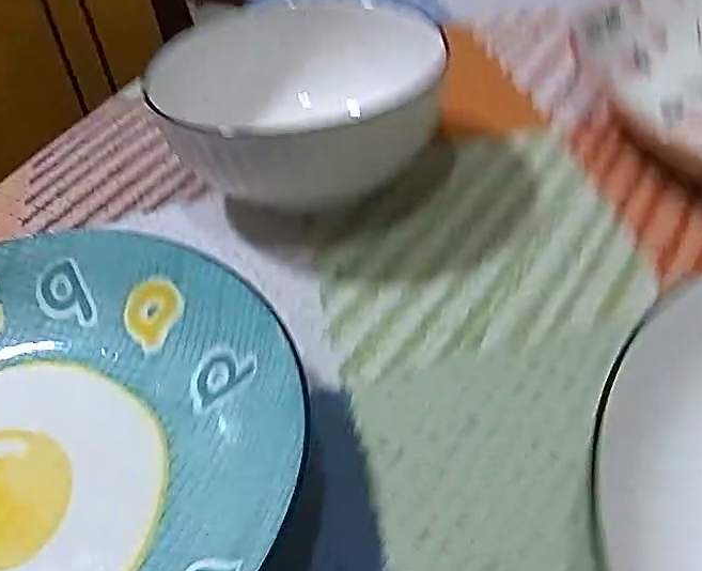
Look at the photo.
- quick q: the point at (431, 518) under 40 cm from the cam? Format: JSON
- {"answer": true}
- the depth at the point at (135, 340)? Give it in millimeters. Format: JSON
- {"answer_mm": 262}
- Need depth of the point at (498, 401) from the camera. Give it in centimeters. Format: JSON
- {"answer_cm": 24.4}
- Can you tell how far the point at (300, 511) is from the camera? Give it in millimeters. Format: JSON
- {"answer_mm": 220}
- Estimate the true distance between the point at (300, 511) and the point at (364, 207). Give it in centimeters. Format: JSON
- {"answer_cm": 14.2}
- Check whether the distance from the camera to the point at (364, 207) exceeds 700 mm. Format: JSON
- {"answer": false}
